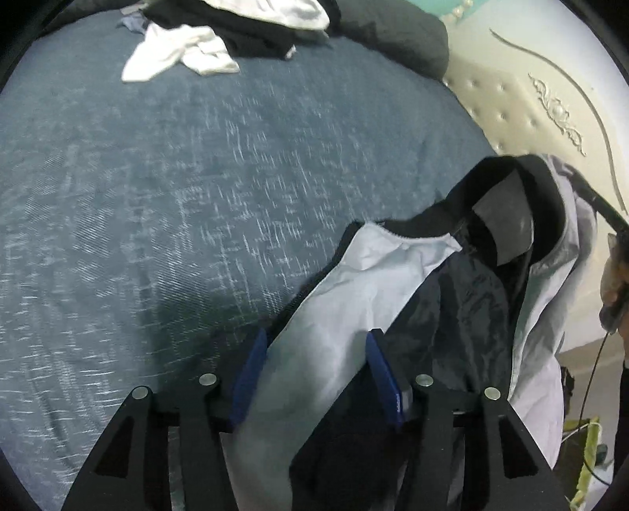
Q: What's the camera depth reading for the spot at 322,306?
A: about 0.13 metres
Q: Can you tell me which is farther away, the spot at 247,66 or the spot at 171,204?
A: the spot at 247,66
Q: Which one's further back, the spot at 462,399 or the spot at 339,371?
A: the spot at 339,371
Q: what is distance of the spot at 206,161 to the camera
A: about 0.14 metres
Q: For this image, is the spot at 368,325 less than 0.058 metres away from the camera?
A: no
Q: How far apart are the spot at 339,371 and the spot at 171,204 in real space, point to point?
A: about 0.14 metres
